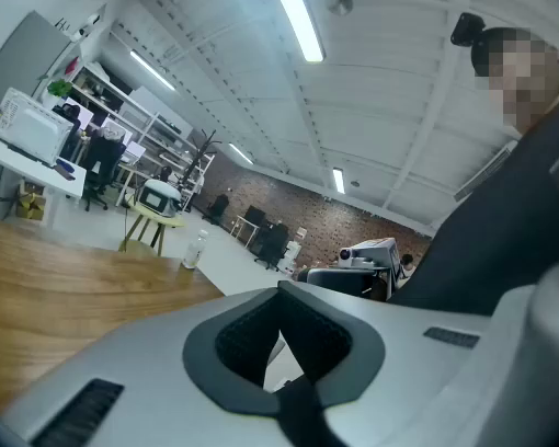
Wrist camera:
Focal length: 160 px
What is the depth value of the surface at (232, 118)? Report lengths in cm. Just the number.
359.2
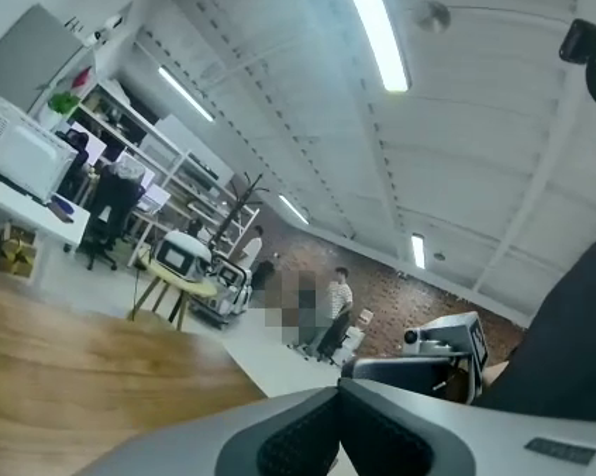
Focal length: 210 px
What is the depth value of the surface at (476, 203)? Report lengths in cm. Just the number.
201.8
